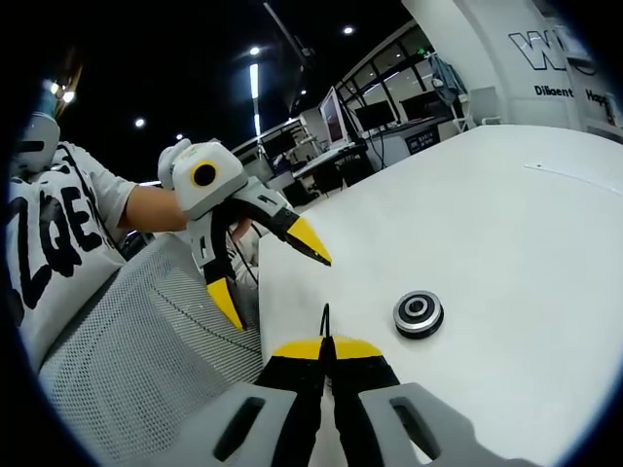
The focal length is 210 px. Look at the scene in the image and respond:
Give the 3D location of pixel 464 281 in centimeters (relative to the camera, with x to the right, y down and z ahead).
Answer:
(14.0, 4.2, 16.3)

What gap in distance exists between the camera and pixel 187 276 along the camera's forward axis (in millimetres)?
243

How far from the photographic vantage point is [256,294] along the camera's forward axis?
1.142ft

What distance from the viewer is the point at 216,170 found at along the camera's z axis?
0.173 metres

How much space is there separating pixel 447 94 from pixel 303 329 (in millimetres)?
2437

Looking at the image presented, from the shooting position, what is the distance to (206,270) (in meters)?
0.168

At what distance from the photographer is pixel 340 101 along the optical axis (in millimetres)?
630

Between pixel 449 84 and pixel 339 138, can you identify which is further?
pixel 449 84

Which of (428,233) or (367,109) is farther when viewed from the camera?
(367,109)

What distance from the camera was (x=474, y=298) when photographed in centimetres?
14.2

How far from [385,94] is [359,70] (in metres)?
0.887

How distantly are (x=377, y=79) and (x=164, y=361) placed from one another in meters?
4.612

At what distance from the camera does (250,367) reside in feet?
0.651

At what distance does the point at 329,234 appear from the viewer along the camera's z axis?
1.330 feet

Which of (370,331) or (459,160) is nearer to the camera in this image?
(370,331)

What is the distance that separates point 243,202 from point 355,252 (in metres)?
0.178

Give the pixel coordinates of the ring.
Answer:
[326, 316]

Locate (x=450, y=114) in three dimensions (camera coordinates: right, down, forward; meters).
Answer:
(1.448, -1.395, 1.662)
